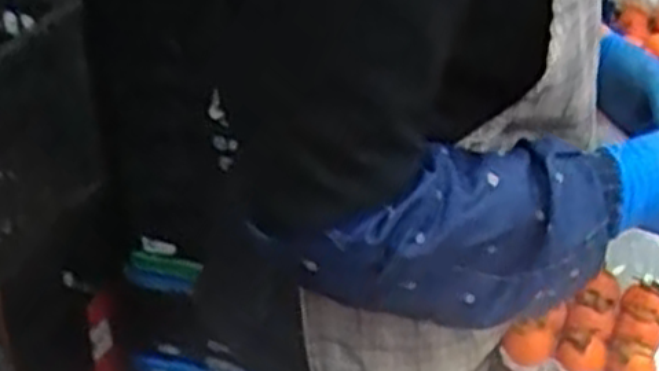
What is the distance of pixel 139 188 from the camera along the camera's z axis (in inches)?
62.19

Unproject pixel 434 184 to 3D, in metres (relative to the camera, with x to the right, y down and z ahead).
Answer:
(0.065, -0.001, 0.627)

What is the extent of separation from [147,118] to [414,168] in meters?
0.95

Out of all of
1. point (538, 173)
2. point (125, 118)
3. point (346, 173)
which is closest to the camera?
point (346, 173)

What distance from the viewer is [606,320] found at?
2.708 ft

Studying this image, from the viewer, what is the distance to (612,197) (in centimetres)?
69.2

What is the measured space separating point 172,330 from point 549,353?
3.337 feet

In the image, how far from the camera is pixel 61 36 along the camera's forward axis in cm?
143.6

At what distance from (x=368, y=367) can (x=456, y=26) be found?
0.28 m

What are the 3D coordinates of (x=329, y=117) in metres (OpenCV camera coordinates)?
(0.001, -0.040, 0.603)

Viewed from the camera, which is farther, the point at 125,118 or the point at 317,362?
the point at 125,118

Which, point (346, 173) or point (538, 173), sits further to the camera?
point (538, 173)

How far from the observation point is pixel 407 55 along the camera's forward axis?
595 mm

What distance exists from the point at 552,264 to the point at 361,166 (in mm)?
163

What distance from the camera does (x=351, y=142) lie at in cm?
60.2

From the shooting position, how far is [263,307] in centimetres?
82.9

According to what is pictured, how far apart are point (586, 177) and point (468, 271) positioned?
0.11m

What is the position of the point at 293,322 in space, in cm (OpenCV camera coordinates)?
(-2.7, 10.6, 78.4)

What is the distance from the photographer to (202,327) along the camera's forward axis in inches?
66.57

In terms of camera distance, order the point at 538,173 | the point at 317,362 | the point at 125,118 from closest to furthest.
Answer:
1. the point at 538,173
2. the point at 317,362
3. the point at 125,118

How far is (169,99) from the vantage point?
1491mm

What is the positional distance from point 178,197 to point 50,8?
0.32 meters

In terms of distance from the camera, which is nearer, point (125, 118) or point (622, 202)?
point (622, 202)
